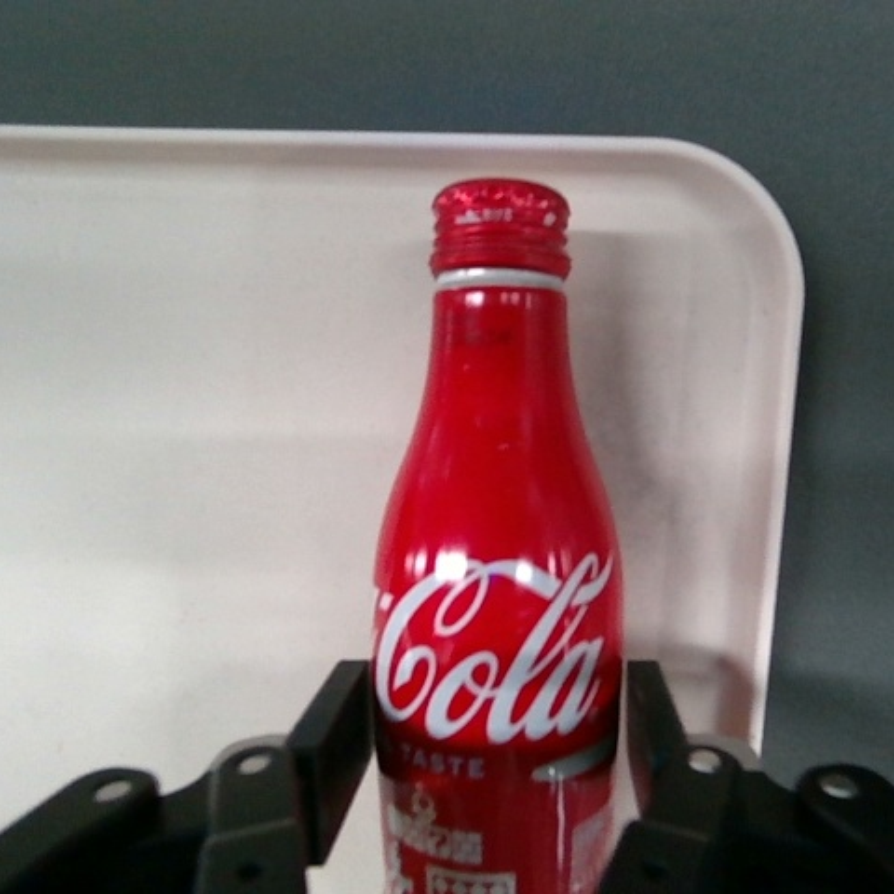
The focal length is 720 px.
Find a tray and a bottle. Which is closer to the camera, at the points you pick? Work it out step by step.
Tray: pixel (170, 371), depth ≈ 19.2 cm
Bottle: pixel (498, 541), depth ≈ 13.0 cm
Comparison: 13.0 < 19.2
Answer: bottle
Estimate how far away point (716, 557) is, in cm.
17.4
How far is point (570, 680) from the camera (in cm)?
13.2
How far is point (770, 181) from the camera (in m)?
0.171
